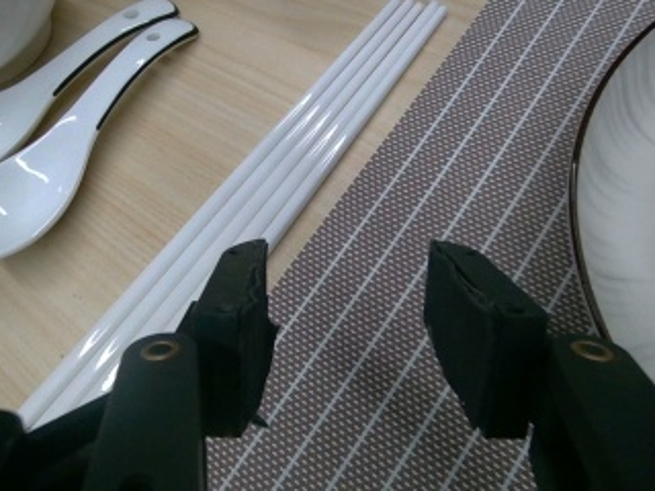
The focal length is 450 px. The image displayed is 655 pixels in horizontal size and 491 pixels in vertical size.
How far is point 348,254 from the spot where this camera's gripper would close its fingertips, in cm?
3.9

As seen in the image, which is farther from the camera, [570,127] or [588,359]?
[570,127]

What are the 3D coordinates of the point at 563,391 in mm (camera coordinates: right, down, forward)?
(32, 20, 62)

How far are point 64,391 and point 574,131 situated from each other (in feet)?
0.638

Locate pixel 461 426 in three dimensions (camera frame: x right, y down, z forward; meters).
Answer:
(0.038, 0.052, 0.129)

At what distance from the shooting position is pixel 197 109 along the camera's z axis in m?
0.181

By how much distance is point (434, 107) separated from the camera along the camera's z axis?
169 mm

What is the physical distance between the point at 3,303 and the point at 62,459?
13.1cm

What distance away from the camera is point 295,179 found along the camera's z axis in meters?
0.161

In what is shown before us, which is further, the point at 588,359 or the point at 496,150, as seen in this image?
the point at 496,150

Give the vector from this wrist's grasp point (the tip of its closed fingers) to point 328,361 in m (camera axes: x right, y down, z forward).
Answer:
(-0.004, 0.030, 0.027)

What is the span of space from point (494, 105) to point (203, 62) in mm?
121

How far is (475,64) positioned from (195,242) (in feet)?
0.414

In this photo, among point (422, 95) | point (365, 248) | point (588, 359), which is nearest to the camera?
point (588, 359)

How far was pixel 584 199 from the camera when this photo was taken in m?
0.121

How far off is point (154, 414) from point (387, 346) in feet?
0.310

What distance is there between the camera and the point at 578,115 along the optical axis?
0.527 ft

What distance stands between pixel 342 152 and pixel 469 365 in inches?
4.08

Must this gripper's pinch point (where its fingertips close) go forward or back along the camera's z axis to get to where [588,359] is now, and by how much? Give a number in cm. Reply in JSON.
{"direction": "back", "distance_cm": 4.6}

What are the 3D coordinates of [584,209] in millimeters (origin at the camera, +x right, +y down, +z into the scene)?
(68, -10, 121)

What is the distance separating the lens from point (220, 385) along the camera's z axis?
73 mm

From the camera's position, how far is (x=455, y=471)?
0.125m

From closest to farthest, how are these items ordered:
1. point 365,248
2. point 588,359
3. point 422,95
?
point 588,359 < point 365,248 < point 422,95

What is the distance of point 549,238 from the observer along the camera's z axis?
5.75 inches

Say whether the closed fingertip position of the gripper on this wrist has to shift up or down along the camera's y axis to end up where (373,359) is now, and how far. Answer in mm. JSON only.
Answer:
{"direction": "down", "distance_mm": 29}

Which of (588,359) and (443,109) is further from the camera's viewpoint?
(443,109)

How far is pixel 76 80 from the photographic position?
0.628ft
